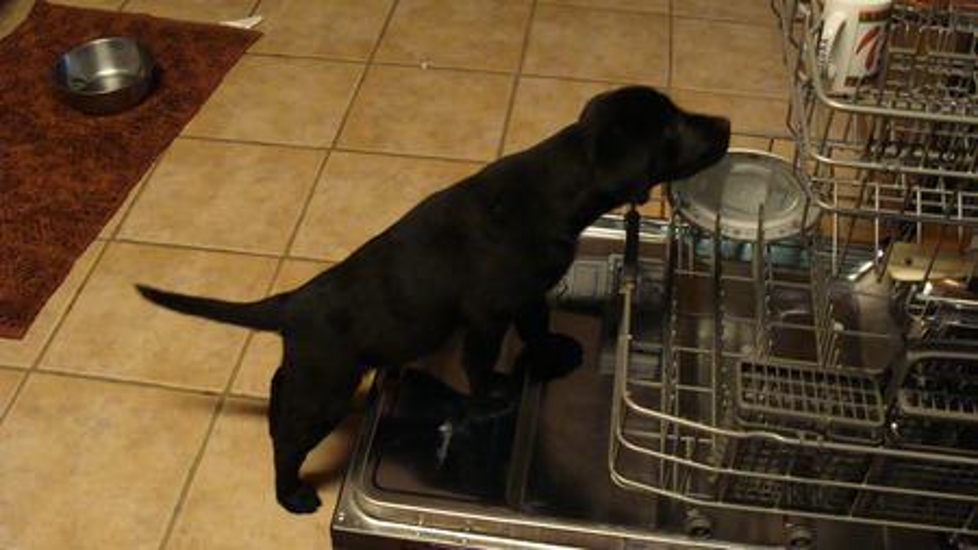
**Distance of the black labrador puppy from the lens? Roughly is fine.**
Relative to the camera, the black labrador puppy sits at a depth of 5 feet.

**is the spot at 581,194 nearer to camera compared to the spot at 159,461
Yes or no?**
yes

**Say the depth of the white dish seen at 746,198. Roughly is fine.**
In camera coordinates, the white dish seen at 746,198 has a depth of 6 feet.

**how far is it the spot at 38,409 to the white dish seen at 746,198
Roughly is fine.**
From the spot at 38,409 to the white dish seen at 746,198 it is 3 feet.

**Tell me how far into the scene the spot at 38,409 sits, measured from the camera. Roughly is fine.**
From the viewpoint of this photo, the spot at 38,409 is 6 feet away.

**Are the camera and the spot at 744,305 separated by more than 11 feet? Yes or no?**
no

